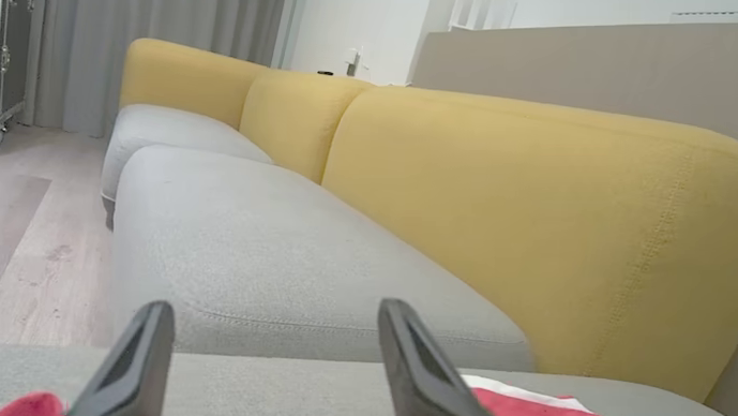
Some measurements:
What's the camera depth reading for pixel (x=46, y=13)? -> 2.98 m.
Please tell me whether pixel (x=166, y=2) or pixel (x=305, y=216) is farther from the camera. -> Pixel (x=166, y=2).
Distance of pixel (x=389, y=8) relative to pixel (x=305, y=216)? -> 1.51 m.
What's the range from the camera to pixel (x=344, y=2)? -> 2.69 m.
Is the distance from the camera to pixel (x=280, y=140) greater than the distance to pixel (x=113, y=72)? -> No.
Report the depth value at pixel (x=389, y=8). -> 2.24 m.
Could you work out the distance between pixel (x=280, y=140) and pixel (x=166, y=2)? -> 1.78 m.
